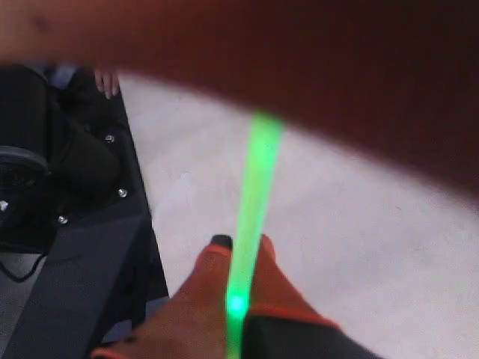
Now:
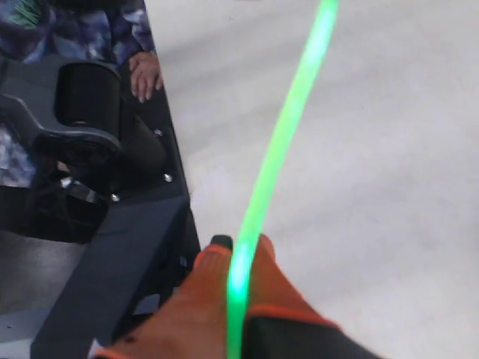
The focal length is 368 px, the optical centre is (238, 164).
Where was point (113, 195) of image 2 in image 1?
[61, 217]
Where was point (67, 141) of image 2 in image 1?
out of view
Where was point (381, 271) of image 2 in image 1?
[374, 293]
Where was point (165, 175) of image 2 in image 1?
[120, 190]
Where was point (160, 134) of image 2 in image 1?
[112, 139]
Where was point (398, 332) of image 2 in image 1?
out of view
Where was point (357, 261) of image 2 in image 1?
[345, 281]
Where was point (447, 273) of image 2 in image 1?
[451, 291]
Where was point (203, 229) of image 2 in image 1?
[167, 250]
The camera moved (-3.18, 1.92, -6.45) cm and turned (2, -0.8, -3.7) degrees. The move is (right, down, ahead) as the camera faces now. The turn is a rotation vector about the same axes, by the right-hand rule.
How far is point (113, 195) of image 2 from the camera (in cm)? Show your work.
Same point in image 1: (61, 217)
Lens distortion: small
Without the rotation = (61, 217) rotated by (-2, 0.8, 3.7) degrees = (63, 218)
Disparity in x = 63 - 113 = -50 px
Pixels from centre = 63 - 238 = -175 px
Depth = (focal length × move right - pixels from centre × move ahead) / disparity = (368 × (-3.18) - (-175) × (-6.45)) / (-50) = (-1170.24 - 1128.75) / (-50) = -2298.99 / (-50) = 46.0 cm
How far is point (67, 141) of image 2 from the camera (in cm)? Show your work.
Same point in image 1: out of view, so can't triangulate
Estimated depth ≈ 33.5 cm
